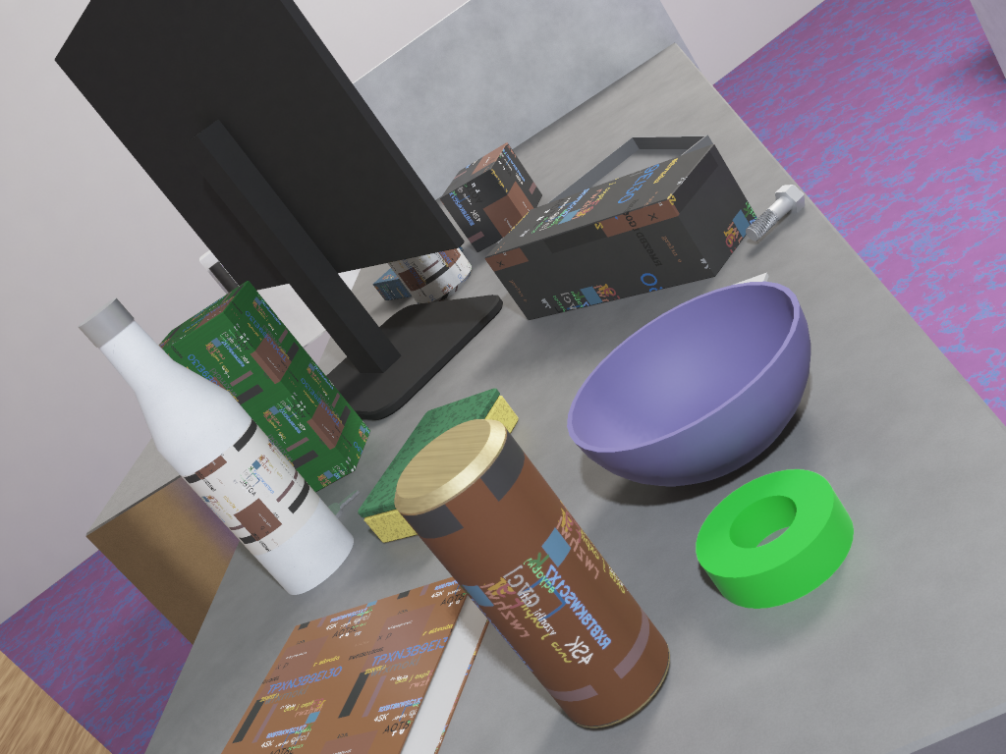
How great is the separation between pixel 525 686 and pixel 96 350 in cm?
392.4

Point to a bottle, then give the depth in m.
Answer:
(225, 457), 0.683 m

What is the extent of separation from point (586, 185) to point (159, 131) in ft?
1.436

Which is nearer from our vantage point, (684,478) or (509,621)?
(509,621)

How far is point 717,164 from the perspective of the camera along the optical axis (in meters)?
0.758

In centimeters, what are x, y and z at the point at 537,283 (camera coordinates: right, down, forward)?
(2.9, -7.7, 86.0)

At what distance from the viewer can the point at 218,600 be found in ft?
2.646

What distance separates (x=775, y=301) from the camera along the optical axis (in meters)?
0.556

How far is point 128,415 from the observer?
4162mm

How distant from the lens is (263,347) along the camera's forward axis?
826 mm

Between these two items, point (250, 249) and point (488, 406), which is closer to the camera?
point (488, 406)

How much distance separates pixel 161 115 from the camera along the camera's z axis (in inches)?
39.40

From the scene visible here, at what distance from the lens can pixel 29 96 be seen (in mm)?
3799

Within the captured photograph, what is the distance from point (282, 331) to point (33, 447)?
3.650 m

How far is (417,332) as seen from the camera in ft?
3.402

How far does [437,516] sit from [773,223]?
44.4 cm

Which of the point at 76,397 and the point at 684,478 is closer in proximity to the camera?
the point at 684,478

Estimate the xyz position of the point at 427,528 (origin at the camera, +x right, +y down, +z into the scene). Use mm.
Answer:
(-28, 57, 396)
